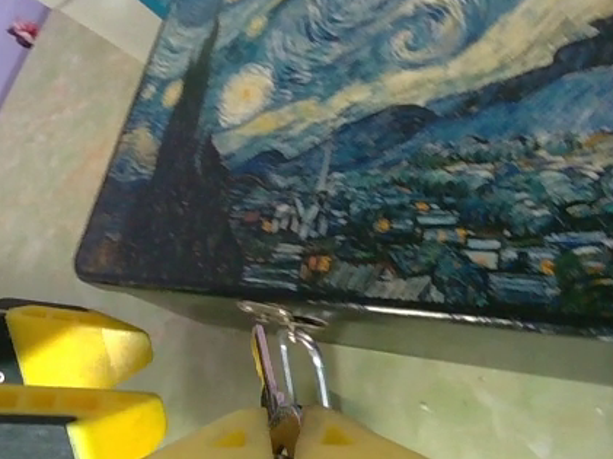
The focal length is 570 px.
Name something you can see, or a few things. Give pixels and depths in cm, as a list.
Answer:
- key (277, 424): 8.6 cm

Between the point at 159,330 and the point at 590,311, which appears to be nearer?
the point at 590,311

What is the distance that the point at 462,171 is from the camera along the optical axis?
171 mm

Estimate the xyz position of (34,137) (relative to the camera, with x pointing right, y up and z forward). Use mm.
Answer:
(-278, 93, 559)

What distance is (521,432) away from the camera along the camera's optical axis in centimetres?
21.5

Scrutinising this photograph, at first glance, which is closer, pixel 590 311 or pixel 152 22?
pixel 590 311

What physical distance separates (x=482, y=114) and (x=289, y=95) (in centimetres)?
8.4

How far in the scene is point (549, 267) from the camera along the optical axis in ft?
0.480

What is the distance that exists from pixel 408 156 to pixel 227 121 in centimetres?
9.4

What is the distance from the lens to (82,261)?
0.267m

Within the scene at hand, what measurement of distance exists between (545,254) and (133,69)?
0.432 meters

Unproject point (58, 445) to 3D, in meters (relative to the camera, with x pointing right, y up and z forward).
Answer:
(-0.070, -0.061, 0.157)

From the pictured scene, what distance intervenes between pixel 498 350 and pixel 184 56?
0.674ft

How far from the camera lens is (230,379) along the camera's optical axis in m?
0.300

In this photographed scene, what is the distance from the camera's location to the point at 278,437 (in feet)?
0.268

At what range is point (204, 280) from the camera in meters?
0.216

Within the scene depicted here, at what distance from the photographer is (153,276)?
9.18 inches

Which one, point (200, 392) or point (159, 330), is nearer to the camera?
point (200, 392)
